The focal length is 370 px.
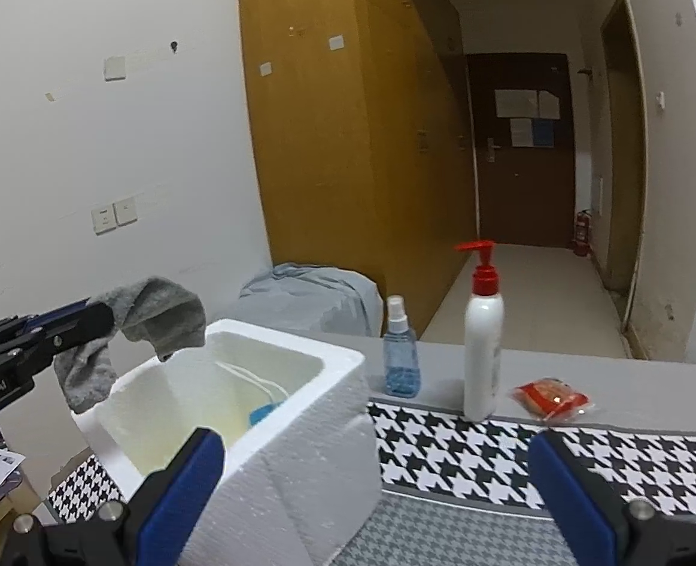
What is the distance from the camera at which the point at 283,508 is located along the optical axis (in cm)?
18.5

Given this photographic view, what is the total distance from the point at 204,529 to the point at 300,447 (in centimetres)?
7.5

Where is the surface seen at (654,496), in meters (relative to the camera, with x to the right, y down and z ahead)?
(0.290, 0.193, 0.210)

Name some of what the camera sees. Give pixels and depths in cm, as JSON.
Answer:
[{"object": "red packet", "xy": [551, 396], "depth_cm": 35.8}, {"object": "foam box", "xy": [309, 446], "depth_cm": 20.2}, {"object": "small blue spray bottle", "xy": [400, 356], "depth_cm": 43.1}, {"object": "white pump bottle", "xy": [483, 344], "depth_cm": 34.3}]

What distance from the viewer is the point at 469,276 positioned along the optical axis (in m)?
2.88

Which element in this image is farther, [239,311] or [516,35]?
[516,35]

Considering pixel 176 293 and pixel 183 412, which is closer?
pixel 176 293

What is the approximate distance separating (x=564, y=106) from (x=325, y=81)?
2.81 metres

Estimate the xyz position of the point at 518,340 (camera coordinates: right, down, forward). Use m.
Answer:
(0.958, 0.308, 1.890)

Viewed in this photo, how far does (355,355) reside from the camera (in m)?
0.25

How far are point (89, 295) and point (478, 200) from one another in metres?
3.56

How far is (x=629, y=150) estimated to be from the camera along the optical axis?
1.85 metres

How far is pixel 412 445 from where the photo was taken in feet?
1.18

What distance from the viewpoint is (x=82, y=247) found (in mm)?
937

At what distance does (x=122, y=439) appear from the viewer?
242 millimetres

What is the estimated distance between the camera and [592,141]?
2698 mm

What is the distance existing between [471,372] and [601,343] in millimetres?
1882

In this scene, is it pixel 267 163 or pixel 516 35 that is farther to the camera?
pixel 516 35
